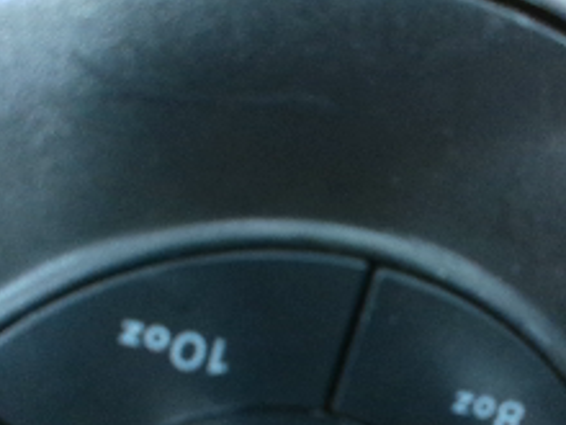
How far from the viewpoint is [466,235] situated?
6.1 cm

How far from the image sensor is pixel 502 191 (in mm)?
60

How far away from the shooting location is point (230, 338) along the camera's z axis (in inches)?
2.37

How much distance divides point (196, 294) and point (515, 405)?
0.093 feet

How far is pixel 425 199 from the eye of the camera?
60 millimetres

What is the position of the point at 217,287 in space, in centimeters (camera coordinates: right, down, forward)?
(-0.5, 0.6, 5.9)

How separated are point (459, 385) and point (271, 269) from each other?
0.061ft

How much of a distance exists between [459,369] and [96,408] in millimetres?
29

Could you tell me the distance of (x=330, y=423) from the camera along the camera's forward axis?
63 mm

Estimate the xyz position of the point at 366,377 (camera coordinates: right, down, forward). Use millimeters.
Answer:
(7, 13, 62)

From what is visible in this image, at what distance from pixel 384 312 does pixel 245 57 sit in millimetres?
22

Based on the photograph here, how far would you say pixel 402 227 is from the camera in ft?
0.197

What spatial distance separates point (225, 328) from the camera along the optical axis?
6.0 cm

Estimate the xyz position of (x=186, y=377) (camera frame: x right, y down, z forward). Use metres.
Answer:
(-0.007, 0.013, 0.061)

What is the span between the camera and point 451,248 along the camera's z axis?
0.200 ft

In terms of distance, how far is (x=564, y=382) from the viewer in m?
0.065

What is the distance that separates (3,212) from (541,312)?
0.042 m
